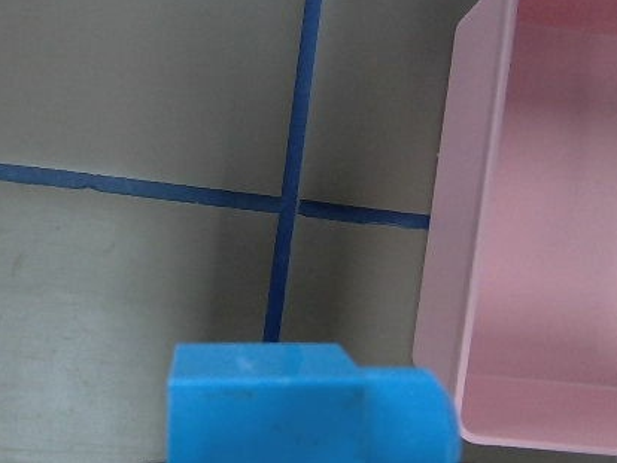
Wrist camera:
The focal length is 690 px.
What depth does the camera see pixel (21, 442) at? I need it in inches. 16.3
Depth reading at pixel (350, 103)? I need it in inches. 16.9
Give me the depth of pixel (553, 340). I need it in inches. 17.8
